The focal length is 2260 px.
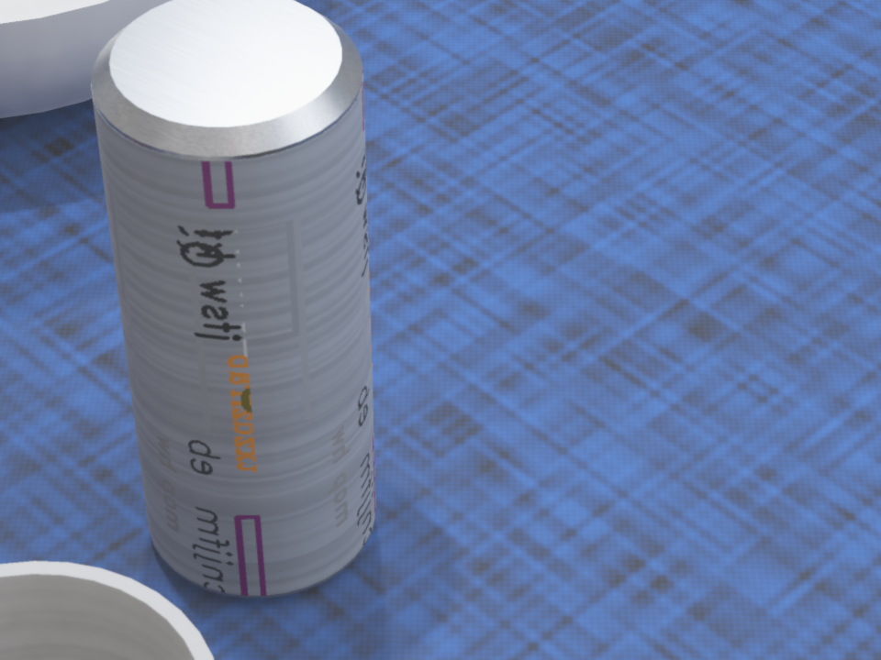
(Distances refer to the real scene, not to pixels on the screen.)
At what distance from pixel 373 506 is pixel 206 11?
0.129 m

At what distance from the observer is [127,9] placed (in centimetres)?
58.4

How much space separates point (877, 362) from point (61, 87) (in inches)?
8.86

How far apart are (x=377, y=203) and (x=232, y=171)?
193mm

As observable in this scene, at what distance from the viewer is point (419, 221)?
0.611 metres

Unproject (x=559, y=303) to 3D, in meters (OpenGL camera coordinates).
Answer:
(0.031, 0.007, -0.587)

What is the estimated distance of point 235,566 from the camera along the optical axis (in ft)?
1.643

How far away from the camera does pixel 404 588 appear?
0.515 m

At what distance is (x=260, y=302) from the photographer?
44.8 cm

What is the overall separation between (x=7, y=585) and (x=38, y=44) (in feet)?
0.697

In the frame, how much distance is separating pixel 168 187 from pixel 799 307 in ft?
0.701

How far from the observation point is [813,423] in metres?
0.554

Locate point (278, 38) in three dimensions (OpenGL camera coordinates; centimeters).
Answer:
(-3.2, 5.7, -44.3)

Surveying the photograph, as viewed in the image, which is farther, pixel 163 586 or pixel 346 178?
pixel 163 586

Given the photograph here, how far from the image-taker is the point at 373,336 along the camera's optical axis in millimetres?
577

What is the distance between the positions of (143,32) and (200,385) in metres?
0.073

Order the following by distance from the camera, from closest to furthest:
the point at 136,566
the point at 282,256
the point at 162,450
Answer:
the point at 282,256
the point at 162,450
the point at 136,566

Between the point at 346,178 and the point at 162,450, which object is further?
the point at 162,450

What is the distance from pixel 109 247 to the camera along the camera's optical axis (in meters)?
0.603

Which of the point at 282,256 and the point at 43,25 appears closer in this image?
the point at 282,256

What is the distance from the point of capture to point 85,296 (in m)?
0.589

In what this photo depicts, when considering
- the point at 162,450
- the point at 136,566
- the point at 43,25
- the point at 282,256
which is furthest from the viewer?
the point at 43,25

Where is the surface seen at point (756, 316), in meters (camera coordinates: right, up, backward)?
(0.081, 0.003, -0.583)
